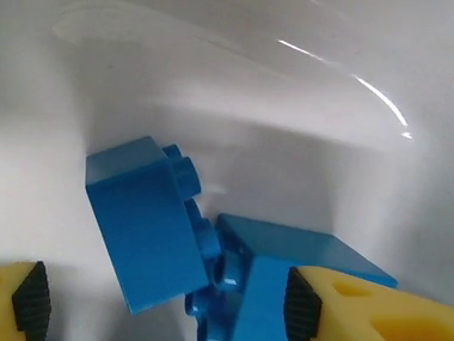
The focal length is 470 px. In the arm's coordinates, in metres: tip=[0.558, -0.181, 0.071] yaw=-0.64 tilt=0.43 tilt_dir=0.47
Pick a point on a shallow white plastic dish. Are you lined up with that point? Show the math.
Shallow white plastic dish: pixel (29, 5)
Where the gripper would land: (157, 264)
Error right in the picture: about -0.028 m
Error up in the picture: about 0.060 m
Picture right, in the arm's axes = (cos(yaw), sin(yaw)) = (cos(-0.64), sin(-0.64)) = (0.802, -0.597)
Picture up, in the arm's axes = (-sin(yaw), cos(yaw)) = (0.597, 0.802)
Move = error right * picture right + error up * picture up = -0.028 * (0.802, -0.597) + 0.060 * (0.597, 0.802) = (0.013, 0.065) m
Target = tip + move = (0.558, -0.181) + (0.013, 0.065) = (0.571, -0.116) m
Length of the move = sqrt(0.013^2 + 0.065^2) = 0.066 m
Lined up (within 0.02 m)? 0.066 >= 0.02, so no
